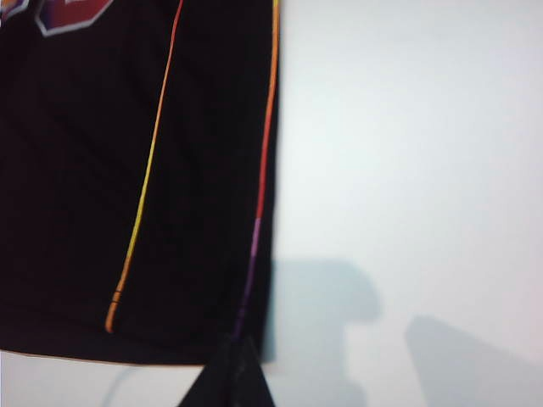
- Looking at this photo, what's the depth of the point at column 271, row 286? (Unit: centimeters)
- approx. 19.6cm
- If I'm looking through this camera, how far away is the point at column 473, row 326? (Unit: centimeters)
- approx. 15.7cm
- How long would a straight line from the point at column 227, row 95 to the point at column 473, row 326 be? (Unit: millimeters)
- approx. 185mm
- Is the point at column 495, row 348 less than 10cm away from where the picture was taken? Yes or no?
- no
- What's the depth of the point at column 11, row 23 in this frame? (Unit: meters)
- approx. 0.377m
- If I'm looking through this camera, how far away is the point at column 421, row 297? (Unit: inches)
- approx. 6.6in
